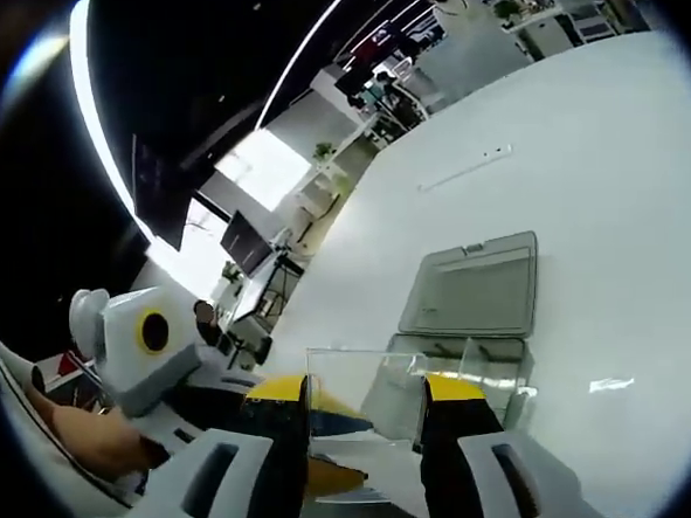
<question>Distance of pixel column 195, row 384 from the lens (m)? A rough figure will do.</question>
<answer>0.13 meters</answer>
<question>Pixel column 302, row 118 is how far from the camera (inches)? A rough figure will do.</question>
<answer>201 inches</answer>
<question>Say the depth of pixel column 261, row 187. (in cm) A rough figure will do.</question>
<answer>470 centimeters</answer>
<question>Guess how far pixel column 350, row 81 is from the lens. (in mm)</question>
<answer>3159 millimeters</answer>
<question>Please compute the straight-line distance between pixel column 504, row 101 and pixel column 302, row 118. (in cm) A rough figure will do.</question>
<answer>562 centimeters</answer>
